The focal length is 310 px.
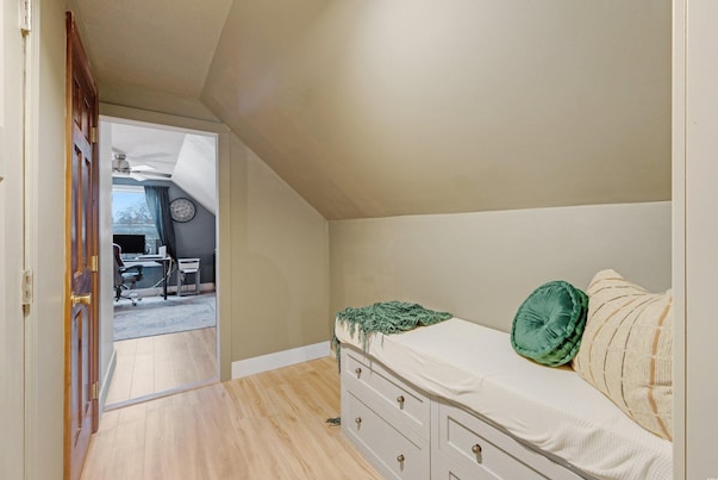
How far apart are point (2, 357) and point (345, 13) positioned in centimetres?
158

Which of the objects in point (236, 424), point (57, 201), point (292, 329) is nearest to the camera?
point (57, 201)

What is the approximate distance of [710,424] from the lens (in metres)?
0.46

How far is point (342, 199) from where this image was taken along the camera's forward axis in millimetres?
2573

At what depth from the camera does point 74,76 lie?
4.88 feet

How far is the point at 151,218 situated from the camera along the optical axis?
270 inches

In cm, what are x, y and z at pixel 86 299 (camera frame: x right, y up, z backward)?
(-135, -29, -153)

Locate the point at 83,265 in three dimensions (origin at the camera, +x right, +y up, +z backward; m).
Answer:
(-1.50, -0.13, -1.68)

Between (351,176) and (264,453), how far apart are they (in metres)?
1.77

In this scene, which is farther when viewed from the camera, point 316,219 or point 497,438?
point 316,219

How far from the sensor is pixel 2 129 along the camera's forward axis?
770mm

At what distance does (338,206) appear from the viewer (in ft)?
8.95

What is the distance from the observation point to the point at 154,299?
20.0ft

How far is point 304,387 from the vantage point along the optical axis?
2523 millimetres

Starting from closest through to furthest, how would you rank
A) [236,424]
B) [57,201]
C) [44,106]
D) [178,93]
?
1. [44,106]
2. [57,201]
3. [236,424]
4. [178,93]

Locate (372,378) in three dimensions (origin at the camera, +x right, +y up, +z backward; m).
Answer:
(0.07, -0.74, -1.70)

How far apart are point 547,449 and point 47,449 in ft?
5.27

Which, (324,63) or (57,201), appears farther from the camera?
(324,63)

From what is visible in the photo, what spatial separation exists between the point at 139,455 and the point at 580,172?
264 cm

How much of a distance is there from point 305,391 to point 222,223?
1.51m

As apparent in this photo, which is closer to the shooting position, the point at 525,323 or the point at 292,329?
the point at 525,323

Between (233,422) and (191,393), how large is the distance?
62 cm

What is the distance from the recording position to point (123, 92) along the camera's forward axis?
7.43 ft
